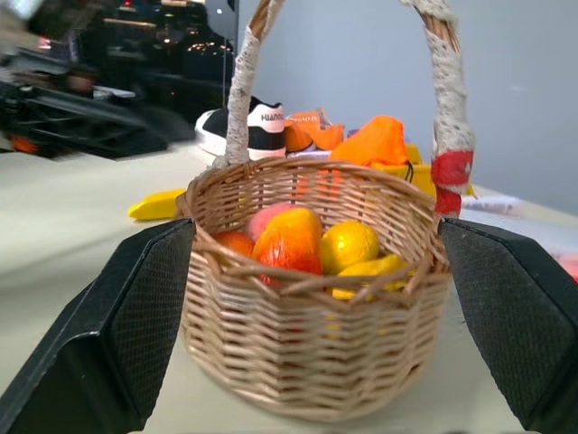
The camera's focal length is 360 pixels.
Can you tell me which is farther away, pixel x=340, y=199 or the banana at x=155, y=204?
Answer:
banana at x=155, y=204
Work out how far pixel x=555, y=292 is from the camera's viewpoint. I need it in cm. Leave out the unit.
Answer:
6.2
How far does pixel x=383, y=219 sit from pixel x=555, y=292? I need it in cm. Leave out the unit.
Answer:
26.0
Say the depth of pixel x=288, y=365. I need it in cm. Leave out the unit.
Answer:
19.5
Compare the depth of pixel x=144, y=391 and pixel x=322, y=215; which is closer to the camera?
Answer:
pixel x=144, y=391
